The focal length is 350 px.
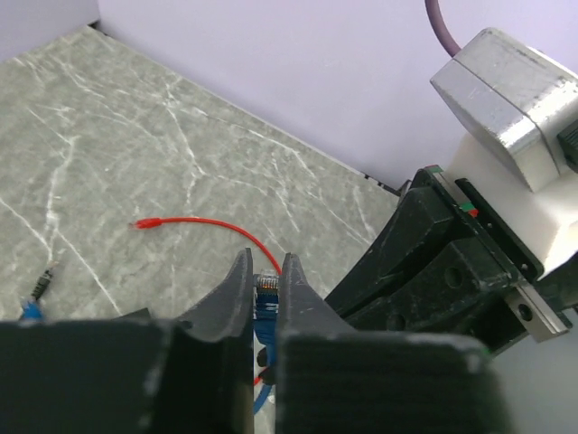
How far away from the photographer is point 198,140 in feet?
1.993

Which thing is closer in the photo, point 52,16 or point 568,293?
point 568,293

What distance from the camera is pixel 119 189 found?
50.9cm

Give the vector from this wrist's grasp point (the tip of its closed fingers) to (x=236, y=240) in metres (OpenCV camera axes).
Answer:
(-0.070, 0.014, 0.369)

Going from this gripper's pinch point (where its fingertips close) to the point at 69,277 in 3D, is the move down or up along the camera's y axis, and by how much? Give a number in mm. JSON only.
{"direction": "down", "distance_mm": 52}

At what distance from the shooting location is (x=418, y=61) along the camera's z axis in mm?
542

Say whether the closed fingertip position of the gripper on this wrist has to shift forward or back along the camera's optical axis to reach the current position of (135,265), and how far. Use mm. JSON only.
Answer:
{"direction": "forward", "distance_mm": 305}

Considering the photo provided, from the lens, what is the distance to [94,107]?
581 millimetres

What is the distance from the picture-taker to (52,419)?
2.9cm

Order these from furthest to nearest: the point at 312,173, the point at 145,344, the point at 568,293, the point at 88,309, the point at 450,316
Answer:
1. the point at 312,173
2. the point at 88,309
3. the point at 568,293
4. the point at 450,316
5. the point at 145,344

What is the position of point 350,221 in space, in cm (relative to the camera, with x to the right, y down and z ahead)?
(10.8, 0.3, 60.6)

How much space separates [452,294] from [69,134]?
0.588 metres

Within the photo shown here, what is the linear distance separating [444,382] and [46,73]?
0.749 metres

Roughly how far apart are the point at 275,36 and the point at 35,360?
25.91 inches

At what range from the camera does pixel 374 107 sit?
624 millimetres

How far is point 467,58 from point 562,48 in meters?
0.495

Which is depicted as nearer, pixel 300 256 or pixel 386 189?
pixel 300 256

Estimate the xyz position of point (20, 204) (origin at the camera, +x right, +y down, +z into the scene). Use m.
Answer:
(-0.347, -0.019, 0.453)

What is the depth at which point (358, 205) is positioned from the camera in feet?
2.069

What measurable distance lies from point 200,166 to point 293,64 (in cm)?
24.8

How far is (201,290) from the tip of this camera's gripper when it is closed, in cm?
33.8

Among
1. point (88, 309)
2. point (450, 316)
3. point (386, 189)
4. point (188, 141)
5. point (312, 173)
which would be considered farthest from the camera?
point (386, 189)

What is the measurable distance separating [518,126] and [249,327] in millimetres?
88

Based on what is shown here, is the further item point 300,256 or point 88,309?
point 300,256

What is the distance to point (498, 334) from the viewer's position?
0.486ft

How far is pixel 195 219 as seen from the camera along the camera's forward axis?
0.515m

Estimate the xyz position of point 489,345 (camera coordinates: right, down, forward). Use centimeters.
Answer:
(8.8, 5.5, 15.3)
